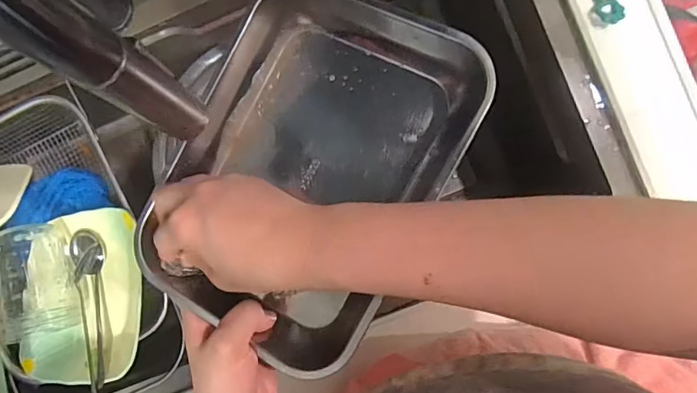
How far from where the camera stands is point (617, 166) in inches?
19.60

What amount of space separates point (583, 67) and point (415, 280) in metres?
0.363

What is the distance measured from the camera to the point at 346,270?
0.838 ft

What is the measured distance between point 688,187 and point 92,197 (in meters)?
0.642

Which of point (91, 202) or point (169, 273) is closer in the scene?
point (169, 273)

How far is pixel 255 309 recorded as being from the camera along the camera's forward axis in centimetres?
31.8

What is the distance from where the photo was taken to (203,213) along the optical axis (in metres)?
0.271

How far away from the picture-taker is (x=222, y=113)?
35.5cm

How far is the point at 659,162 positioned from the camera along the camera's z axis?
49.0cm

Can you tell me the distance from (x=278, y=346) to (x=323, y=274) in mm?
115

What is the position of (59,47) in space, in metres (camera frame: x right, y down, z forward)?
(-0.111, -0.057, 0.160)

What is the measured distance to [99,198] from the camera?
1.706 feet

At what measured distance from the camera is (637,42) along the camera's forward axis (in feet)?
1.585

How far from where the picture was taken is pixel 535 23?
50.5 cm

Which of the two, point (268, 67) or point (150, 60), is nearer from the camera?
point (150, 60)

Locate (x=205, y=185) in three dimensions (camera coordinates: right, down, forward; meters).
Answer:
(-0.095, -0.007, 0.287)

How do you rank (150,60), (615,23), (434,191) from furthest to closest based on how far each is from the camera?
1. (615,23)
2. (434,191)
3. (150,60)

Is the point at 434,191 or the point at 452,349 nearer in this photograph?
the point at 434,191

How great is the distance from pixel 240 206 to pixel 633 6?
43.9cm

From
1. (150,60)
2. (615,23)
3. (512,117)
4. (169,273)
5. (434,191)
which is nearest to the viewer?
(150,60)

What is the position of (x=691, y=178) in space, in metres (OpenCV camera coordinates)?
(0.330, -0.017, 0.493)

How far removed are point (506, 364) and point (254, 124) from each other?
0.253 m

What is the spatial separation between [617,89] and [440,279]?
361 millimetres
